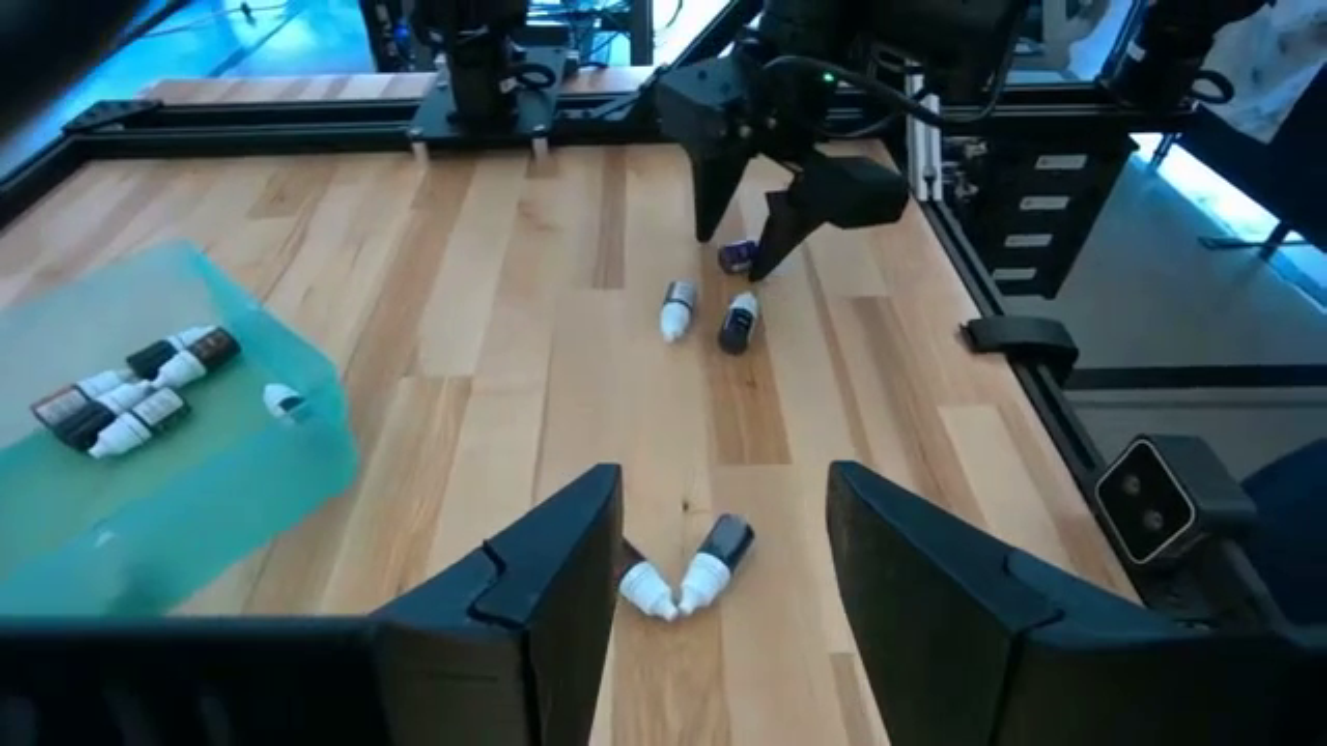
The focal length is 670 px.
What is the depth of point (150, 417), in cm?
35.9
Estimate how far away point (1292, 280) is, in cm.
203.0
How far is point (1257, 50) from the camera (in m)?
2.345
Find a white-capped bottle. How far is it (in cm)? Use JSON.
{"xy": [162, 407], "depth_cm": 36.3}
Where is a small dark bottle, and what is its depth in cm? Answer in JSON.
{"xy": [720, 552], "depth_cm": 29.3}
